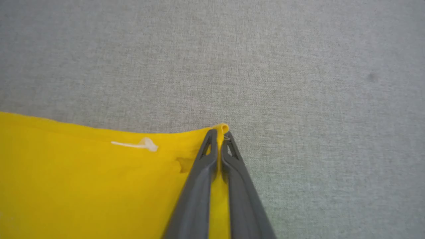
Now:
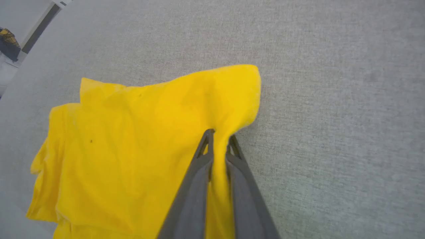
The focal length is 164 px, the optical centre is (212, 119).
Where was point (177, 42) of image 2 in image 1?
out of view
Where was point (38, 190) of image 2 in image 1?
out of view
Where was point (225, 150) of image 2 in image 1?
moved
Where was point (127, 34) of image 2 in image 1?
out of view
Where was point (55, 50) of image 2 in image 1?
out of view
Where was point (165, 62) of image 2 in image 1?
out of view
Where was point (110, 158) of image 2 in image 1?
out of view
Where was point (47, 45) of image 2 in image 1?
out of view
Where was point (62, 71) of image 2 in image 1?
out of view
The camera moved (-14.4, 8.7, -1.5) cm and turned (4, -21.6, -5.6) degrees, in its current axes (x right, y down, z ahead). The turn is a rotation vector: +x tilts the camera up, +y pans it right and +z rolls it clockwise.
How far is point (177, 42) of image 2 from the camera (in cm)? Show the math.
Match in image 1: out of view, so can't triangulate
Depth by eye ≈ 19.5 cm
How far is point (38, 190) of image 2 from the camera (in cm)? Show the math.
Match in image 1: out of view, so can't triangulate
Depth by eye ≈ 14.5 cm
